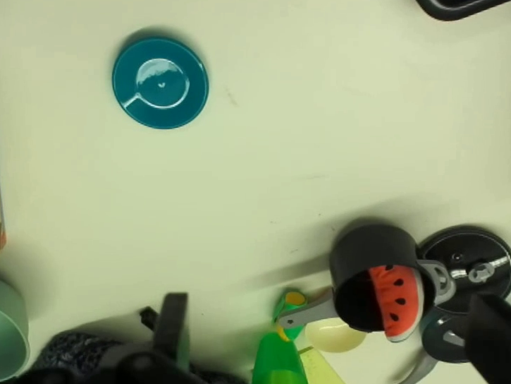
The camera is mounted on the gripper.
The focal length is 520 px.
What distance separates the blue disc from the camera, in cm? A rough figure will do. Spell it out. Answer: fifty-two centimetres
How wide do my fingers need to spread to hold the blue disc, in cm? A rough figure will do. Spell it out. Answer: ten centimetres
